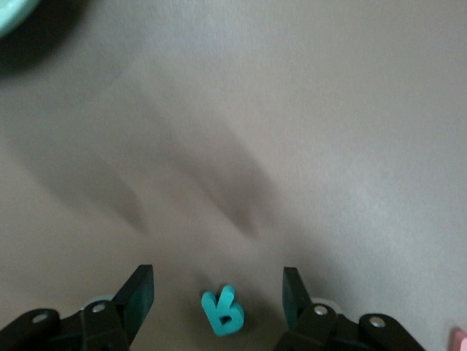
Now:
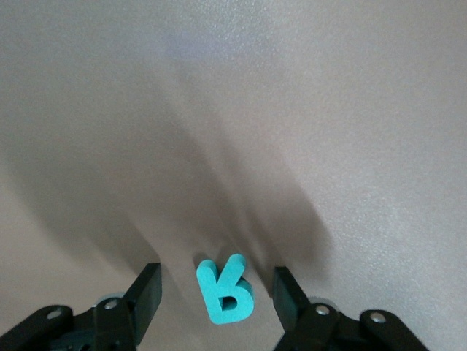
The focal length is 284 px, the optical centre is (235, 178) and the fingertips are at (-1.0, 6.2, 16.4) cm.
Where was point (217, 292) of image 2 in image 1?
[217, 314]
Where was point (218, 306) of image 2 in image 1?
[219, 322]
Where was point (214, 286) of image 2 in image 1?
[215, 310]
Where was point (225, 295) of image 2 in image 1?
[223, 315]
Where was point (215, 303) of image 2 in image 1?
[217, 321]
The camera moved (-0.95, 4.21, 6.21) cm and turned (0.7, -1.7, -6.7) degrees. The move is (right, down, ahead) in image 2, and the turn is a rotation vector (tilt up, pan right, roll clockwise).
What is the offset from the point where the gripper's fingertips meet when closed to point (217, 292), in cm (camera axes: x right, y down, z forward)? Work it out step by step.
Match in image 1: (217, 314)
Lens distortion: small
Without the rotation = (217, 314) rotated by (-0.7, 1.7, 6.7) degrees = (209, 315)
Disparity in y = 315 − 292 = 23 px
Pixels from centre = 315 − 178 = 137 px
Depth = (focal length × move down − pixels from centre × move ahead) / disparity = (284 × 4.21 − 137 × 6.21) / 23 = (1195.64 − 850.77) / 23 = 344.87 / 23 = 15.0 cm
Right of the camera = (x − centre x) × depth / focal length = (217 − 235) × 15.0 / 284 = -1.0 cm
Down from the camera = (y − centre y) × depth / focal length = (292 − 178) × 15.0 / 284 = 6.0 cm
From the fingertips = (right, down, depth) − fingertips = (-1.0, 6.0, 15.0) − (-1.0, 6.2, 16.4) = (0.0, -0.2, -1.4) cm
Is that point where the fingertips would close? yes
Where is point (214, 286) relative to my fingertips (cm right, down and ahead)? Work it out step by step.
Match in image 1: (215, 310)
Lens distortion: small
Without the rotation = (215, 310) rotated by (-0.7, 1.7, 6.7) degrees = (208, 311)
Disparity in y = 311 − 286 = 25 px
Pixels from centre = 311 − 178 = 133 px
Depth = (focal length × move down − pixels from centre × move ahead) / disparity = (284 × 4.21 − 133 × 6.21) / 25 = (1195.64 − 825.93) / 25 = 369.71 / 25 = 14.8 cm
Right of the camera = (x − centre x) × depth / focal length = (214 − 235) × 14.8 / 284 = -1.1 cm
Down from the camera = (y − centre y) × depth / focal length = (286 − 178) × 14.8 / 284 = 5.6 cm
From the fingertips = (right, down, depth) − fingertips = (-1.1, 5.6, 14.8) − (-1.0, 6.2, 16.4) = (-0.1, -0.6, -1.6) cm
Is that point where the fingertips would close? yes
